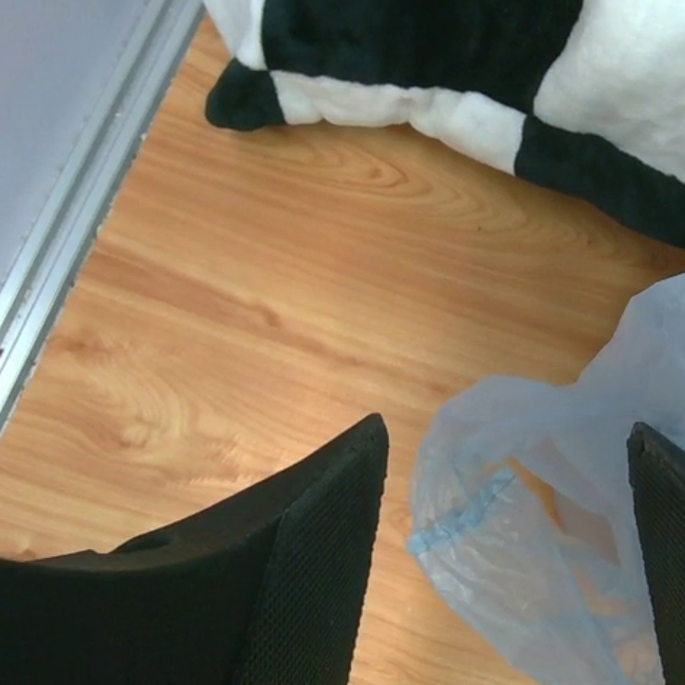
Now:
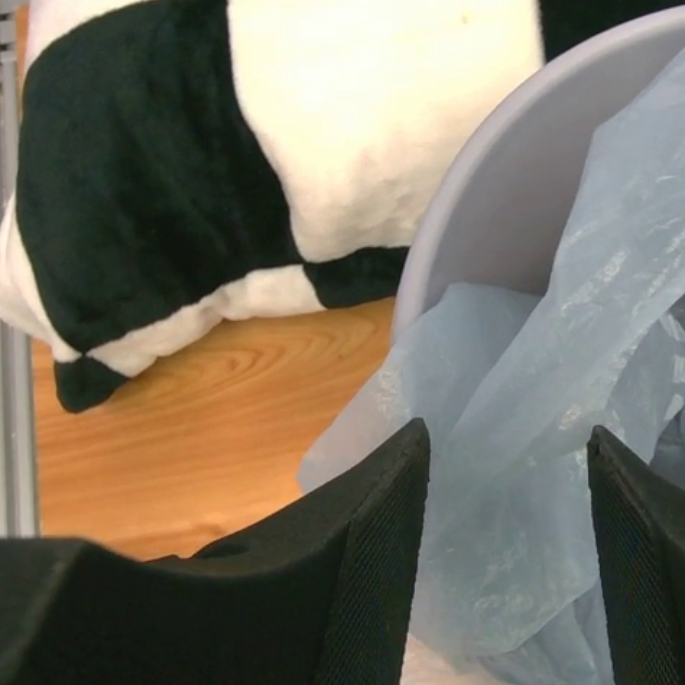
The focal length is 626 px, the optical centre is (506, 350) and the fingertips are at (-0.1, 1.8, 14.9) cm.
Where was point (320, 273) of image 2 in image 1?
[537, 134]
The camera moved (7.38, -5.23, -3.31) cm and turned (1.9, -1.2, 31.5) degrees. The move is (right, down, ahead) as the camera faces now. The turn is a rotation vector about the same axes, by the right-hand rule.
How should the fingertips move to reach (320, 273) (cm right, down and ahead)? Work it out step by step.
In image 1: (537, 134)
Lens distortion: small
Corrected for the turn = (537, 134) rotated by (-1.9, 1.2, -31.5) degrees = (438, 168)
Disparity in x = 438 - 320 = 118 px
Pixels from centre = 438 - 506 = -68 px
Depth = (focal length * move right - pixels from centre * move ahead) / disparity = (626 * 7.38 - (-68) * (-3.31)) / 118 = (4619.88 - 225.08) / 118 = 4394.8 / 118 = 37.2 cm
Right of the camera = (x - centre x) * depth / focal length = (320 - 506) * 37.2 / 626 = -11.1 cm
Down from the camera = (y - centre y) * depth / focal length = (273 - 350) * 37.2 / 626 = -4.6 cm
From the fingertips = (right, down, depth) - fingertips = (-11.1, -4.6, 37.2) - (-0.1, 1.8, 14.9) = (-11.0, -6.4, 22.3) cm
If I closed now, would that point be between the fingertips? no
